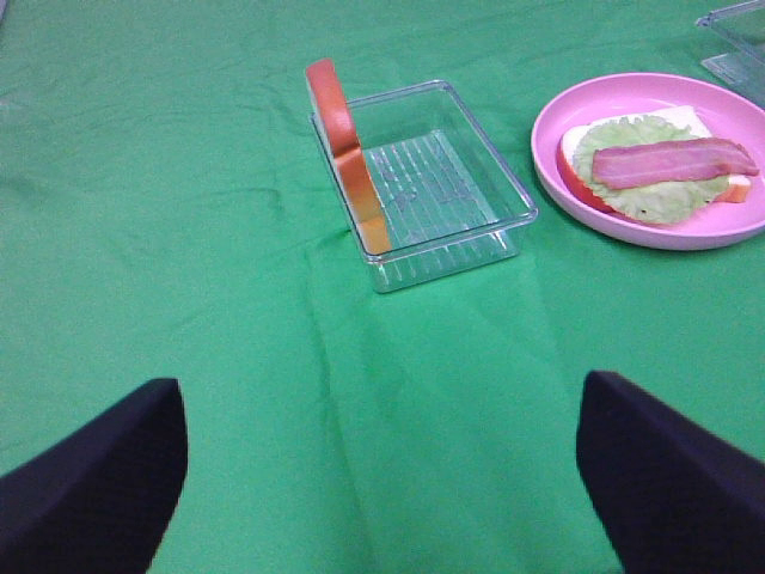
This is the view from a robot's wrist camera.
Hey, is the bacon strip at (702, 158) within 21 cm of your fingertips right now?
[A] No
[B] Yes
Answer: [A]
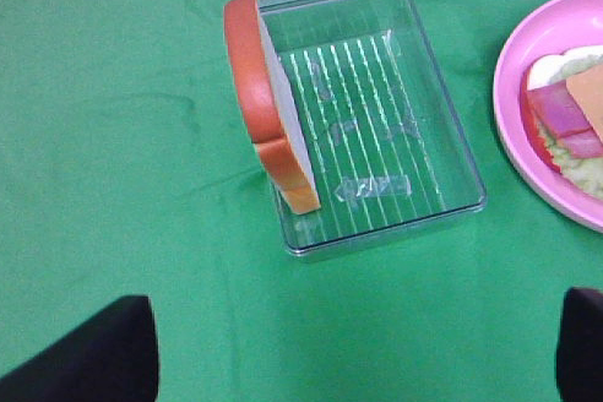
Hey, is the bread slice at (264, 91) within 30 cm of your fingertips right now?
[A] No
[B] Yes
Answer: [B]
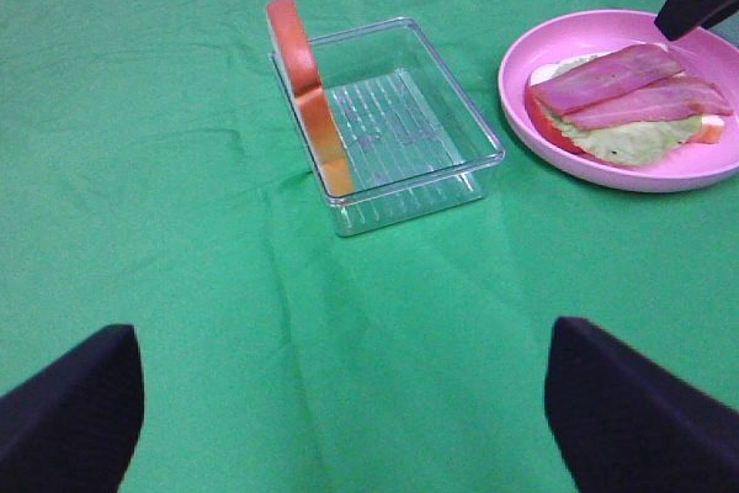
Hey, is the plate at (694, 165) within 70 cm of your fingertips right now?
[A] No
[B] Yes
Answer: [B]
